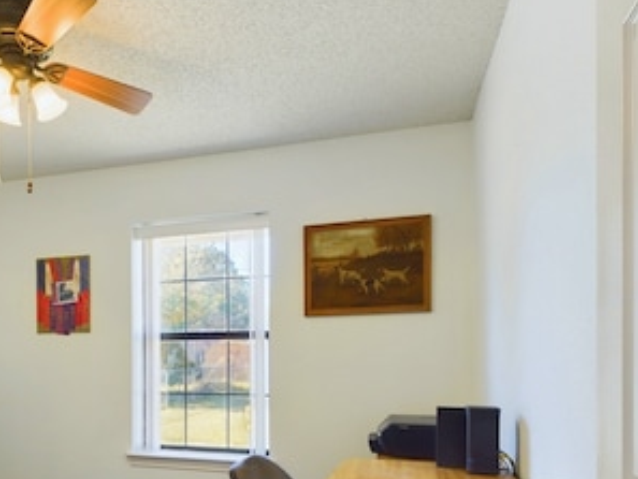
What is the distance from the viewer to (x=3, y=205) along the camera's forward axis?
3.54m

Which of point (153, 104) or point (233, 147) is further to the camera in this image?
point (233, 147)

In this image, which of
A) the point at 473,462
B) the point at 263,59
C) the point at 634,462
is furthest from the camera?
the point at 263,59

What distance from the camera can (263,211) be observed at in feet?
11.1

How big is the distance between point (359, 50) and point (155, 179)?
5.15 ft

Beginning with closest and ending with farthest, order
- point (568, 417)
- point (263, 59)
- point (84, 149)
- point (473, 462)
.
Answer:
point (568, 417) → point (473, 462) → point (263, 59) → point (84, 149)

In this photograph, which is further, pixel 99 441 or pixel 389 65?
pixel 99 441

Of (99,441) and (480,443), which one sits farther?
(99,441)

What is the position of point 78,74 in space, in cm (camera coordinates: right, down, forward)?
(-86, -57, 195)

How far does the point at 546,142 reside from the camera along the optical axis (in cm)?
170

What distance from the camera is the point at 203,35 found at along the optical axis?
2.24m

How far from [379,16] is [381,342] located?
162 centimetres

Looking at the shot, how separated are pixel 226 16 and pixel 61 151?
5.19 ft

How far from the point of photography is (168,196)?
3.45 meters

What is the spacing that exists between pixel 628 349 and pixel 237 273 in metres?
2.78

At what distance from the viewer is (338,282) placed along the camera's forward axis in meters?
3.22

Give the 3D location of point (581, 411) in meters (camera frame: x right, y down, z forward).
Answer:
(0.56, 0.39, 1.33)

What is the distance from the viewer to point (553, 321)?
1583 mm

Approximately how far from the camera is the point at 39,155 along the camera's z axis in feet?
10.5

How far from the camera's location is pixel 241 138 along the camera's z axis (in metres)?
3.27

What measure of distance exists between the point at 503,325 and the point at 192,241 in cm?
196

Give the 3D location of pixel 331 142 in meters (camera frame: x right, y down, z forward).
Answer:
(0.02, -0.51, 3.40)

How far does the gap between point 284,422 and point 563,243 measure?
6.76 ft
